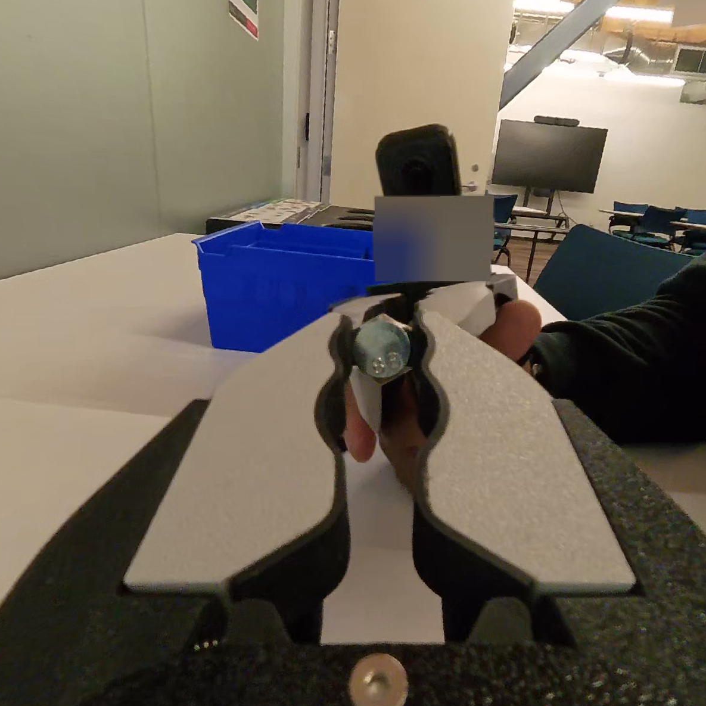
What's the depth of pixel [256, 271] in this frame in mm? About 426 mm.
Tell me how far it is between pixel [569, 348] and pixel [86, 440]. [mm] Around 328 mm.
Let me know the depth of pixel [569, 348]. [mm] It's about 340 mm away.
How far away does pixel [171, 433] sit from the point where this was shot in mm? 90 mm or so.
Please compute the straight-line distance between pixel [170, 544] and pixel [625, 639]. [mm] Straight line: 61 mm.
How far is pixel [240, 123] from me, looking through this camera in mm? It's roughly 1477 mm from the lens.
Distance between pixel [240, 123] and pixel [171, 433] please
[mm] I'd say 1580 mm.
